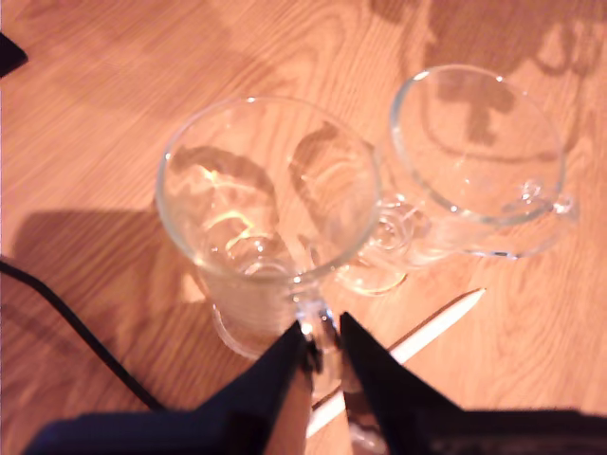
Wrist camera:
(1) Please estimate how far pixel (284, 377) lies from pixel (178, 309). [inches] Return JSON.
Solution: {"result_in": 5.4}
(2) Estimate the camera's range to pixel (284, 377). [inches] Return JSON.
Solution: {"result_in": 3.6}
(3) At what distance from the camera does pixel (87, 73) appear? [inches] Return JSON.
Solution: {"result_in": 9.9}
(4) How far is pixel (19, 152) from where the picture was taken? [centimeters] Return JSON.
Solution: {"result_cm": 22.6}
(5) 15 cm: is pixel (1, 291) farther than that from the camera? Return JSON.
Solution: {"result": true}
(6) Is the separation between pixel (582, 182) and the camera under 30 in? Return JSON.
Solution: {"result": true}
